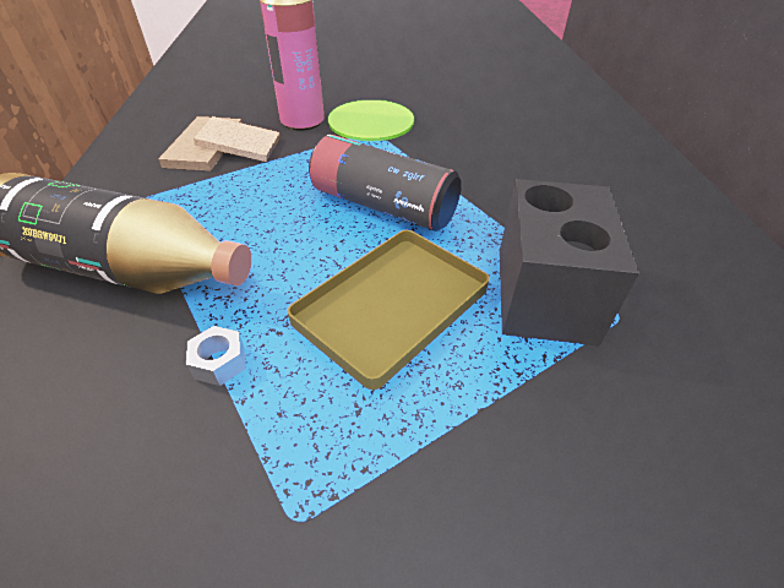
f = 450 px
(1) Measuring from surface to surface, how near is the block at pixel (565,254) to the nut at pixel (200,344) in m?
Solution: 0.177
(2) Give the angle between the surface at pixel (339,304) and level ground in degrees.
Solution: 0
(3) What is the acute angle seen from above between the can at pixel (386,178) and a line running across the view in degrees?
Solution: 30
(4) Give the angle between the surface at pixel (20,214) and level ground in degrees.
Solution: 41
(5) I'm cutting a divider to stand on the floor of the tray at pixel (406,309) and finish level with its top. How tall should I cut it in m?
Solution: 0.011
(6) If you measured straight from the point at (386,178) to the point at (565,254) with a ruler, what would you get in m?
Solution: 0.169
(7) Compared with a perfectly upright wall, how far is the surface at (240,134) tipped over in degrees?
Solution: 79
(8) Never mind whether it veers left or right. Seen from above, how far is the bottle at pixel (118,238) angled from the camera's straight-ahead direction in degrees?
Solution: 74
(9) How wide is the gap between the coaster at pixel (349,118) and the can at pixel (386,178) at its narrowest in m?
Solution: 0.078
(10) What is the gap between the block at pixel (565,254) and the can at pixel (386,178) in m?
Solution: 0.051
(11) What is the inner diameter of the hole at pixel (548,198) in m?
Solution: 0.034
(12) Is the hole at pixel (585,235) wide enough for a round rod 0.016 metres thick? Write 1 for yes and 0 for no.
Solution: 1
